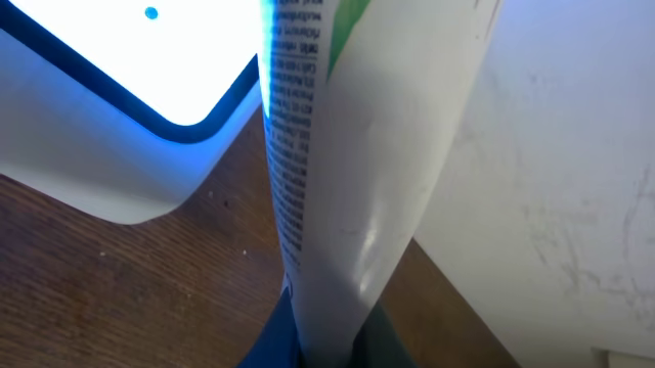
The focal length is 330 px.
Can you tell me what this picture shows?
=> A close view of a shiny white package with small printed text, held at the bottom by dark gripper fingers above a dark brown wooden surface, with a brightly glowing dark-bordered panel at the upper left and a scuffed pale surface on the right.
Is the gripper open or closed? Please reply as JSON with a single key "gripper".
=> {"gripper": "closed"}
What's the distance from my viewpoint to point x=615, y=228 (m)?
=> Point x=615, y=228 sits about 0.236 m away.
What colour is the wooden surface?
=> Dark brown
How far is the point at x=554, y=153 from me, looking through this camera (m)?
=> Roughly 0.205 m.
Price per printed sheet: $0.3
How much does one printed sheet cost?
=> One printed sheet costs $0.3.
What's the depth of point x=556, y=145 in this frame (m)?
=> Its depth is about 0.200 m.
